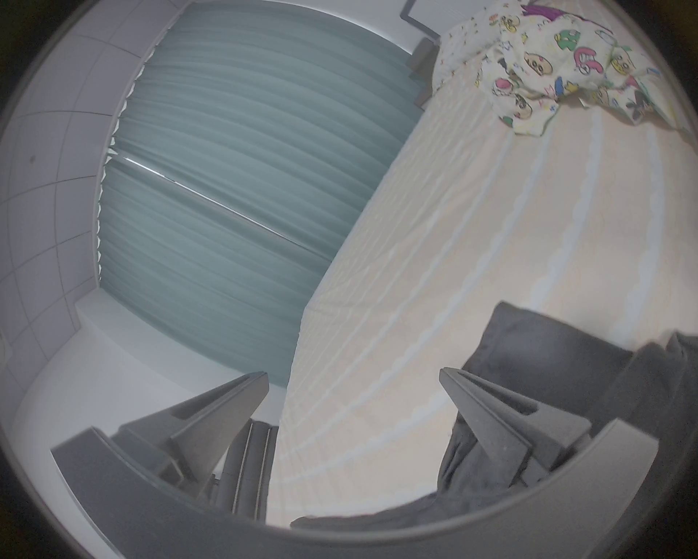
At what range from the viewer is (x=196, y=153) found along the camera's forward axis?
0.96m

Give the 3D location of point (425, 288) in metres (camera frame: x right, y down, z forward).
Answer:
(0.113, 0.012, 0.267)

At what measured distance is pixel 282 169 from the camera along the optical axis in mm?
1115

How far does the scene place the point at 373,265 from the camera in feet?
1.62

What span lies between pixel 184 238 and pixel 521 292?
1.87 m

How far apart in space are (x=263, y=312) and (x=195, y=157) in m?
1.37

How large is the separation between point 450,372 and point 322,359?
484 millimetres

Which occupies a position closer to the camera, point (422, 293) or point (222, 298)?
point (422, 293)

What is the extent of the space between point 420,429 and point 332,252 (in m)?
1.31

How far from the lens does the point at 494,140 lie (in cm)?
22.7

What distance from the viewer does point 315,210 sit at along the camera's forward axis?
125.8cm

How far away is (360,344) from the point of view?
36.3cm

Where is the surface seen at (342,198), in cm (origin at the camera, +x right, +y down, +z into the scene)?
(-4.5, -56.2, 124.1)

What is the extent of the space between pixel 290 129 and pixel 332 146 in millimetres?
309

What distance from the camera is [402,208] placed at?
0.48 meters

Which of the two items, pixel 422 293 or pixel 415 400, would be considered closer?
pixel 415 400

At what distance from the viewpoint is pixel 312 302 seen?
108.6 cm

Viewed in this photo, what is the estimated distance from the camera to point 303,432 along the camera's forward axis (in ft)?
1.27

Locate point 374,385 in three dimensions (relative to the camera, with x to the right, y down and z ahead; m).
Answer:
(0.040, 0.159, 0.261)

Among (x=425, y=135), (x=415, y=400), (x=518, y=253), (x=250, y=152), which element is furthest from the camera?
(x=250, y=152)

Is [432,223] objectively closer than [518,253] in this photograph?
No

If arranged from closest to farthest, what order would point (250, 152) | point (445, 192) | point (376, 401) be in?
point (376, 401)
point (445, 192)
point (250, 152)

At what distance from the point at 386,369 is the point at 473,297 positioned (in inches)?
6.11
